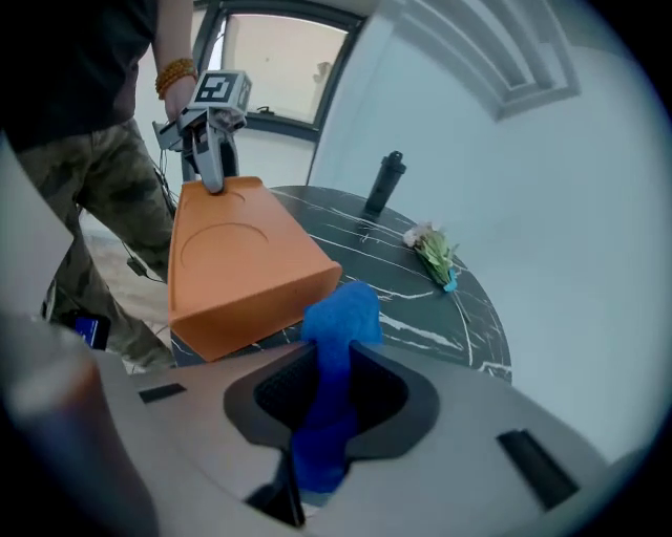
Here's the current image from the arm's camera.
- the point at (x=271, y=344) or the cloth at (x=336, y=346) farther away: The point at (x=271, y=344).
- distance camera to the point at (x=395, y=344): 19.3 cm.
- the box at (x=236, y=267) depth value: 11.4 cm.
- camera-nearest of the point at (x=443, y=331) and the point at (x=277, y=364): The point at (x=277, y=364).
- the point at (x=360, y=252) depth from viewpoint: 32.6 cm.
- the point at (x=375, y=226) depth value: 46.0 cm.
